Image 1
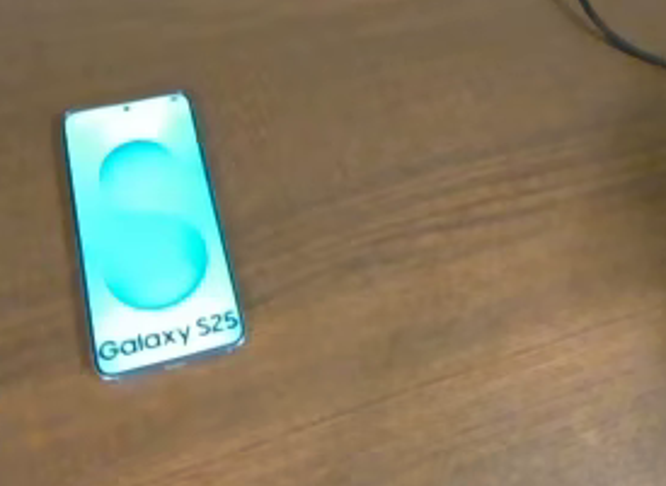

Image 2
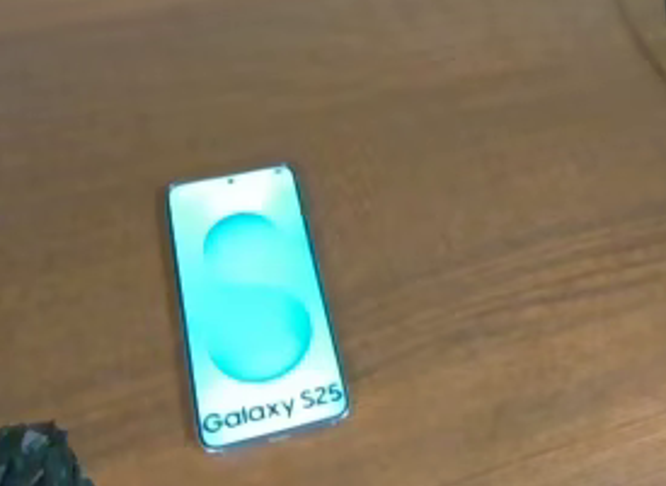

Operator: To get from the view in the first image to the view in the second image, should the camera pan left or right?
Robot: left
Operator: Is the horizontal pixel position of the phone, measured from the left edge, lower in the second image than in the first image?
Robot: no
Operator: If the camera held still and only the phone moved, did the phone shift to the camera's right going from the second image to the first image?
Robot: no
